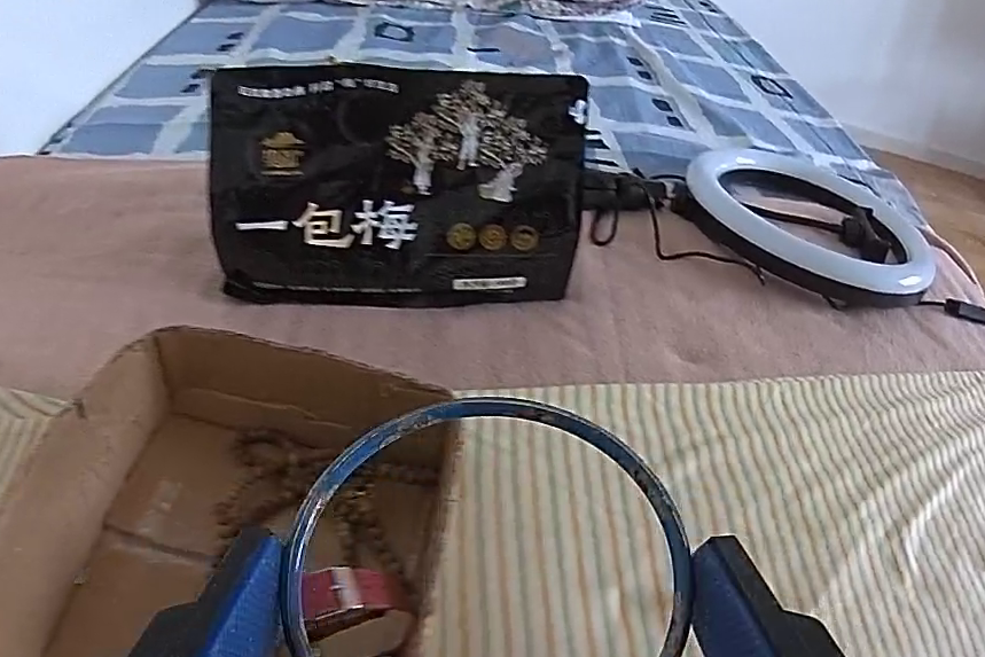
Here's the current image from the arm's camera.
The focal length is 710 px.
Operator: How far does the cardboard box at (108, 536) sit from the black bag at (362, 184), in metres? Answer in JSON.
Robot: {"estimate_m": 0.253}
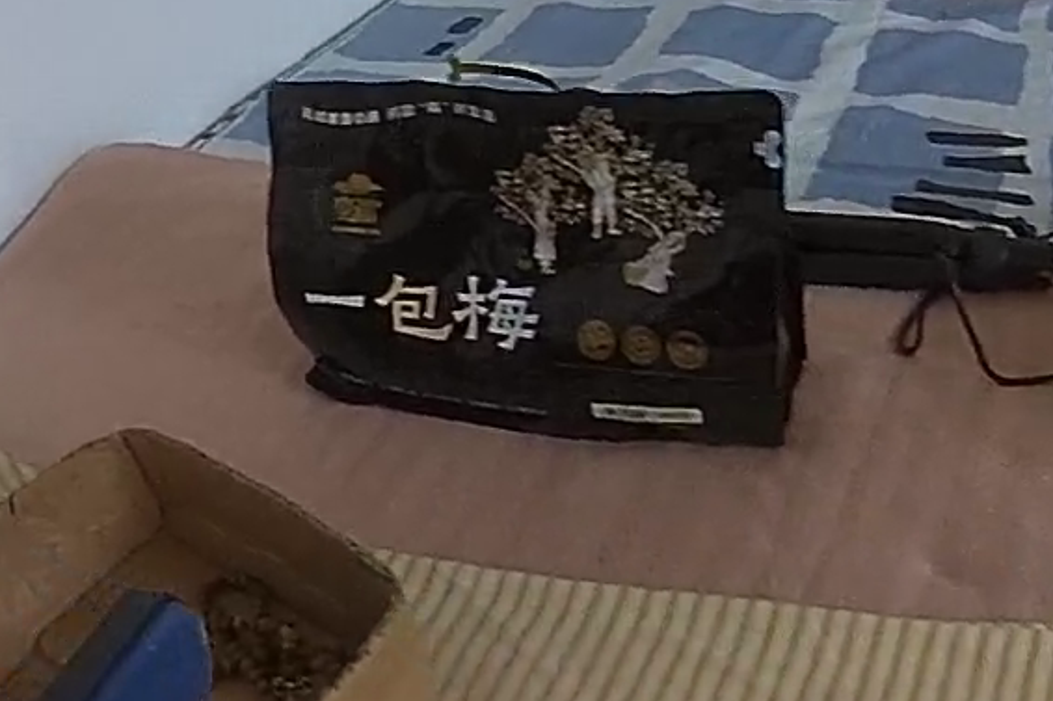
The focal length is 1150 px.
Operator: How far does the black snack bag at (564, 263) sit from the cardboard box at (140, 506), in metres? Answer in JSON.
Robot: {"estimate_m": 0.208}
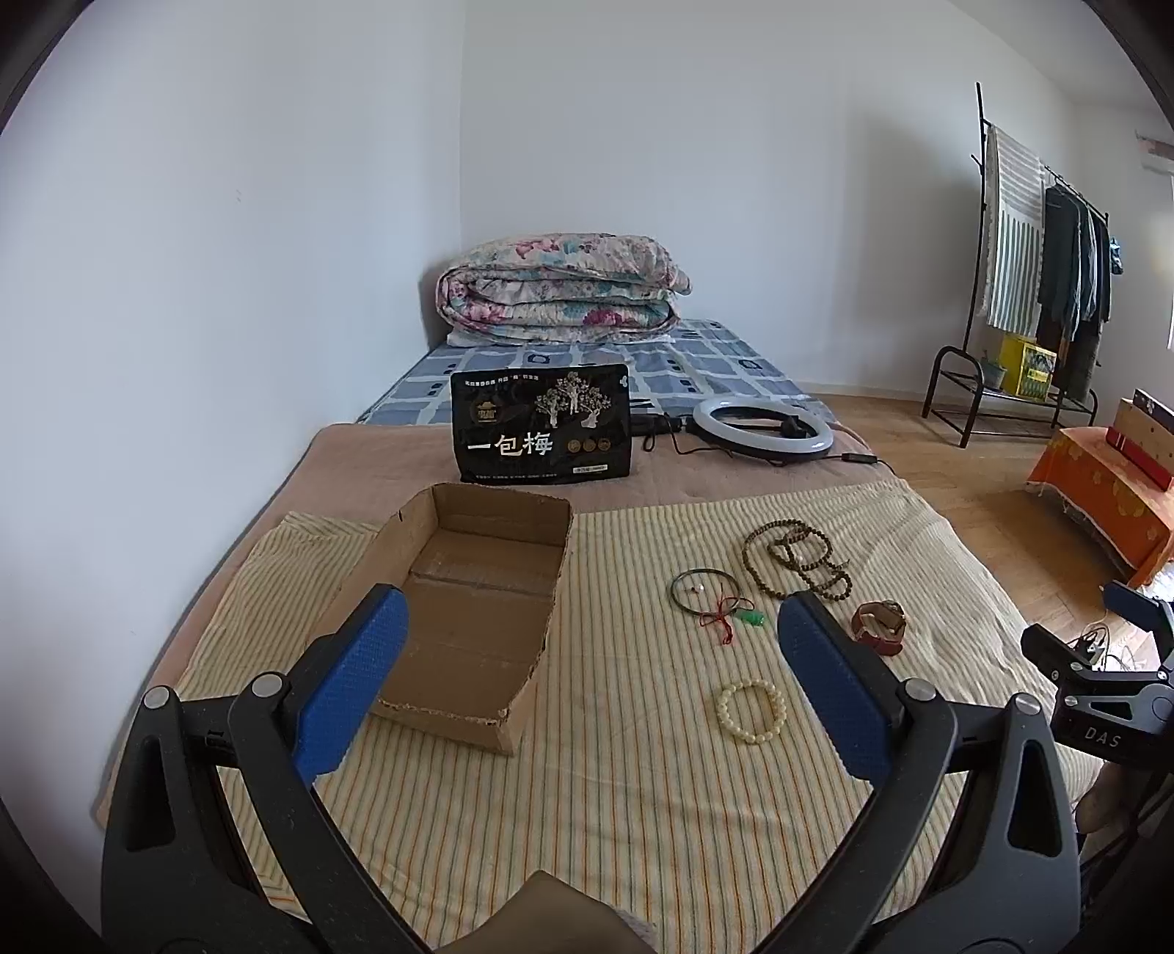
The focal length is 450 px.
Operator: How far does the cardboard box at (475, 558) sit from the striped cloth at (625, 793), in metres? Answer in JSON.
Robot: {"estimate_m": 0.282}
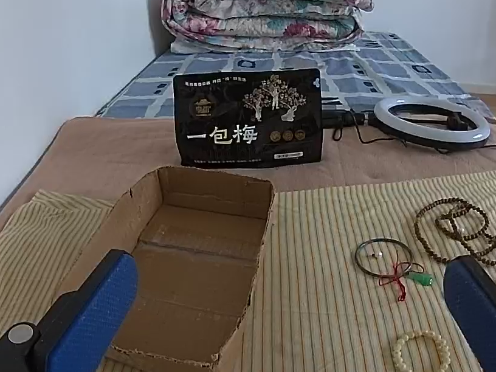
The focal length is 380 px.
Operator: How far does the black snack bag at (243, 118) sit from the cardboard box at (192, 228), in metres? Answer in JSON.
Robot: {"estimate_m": 0.205}
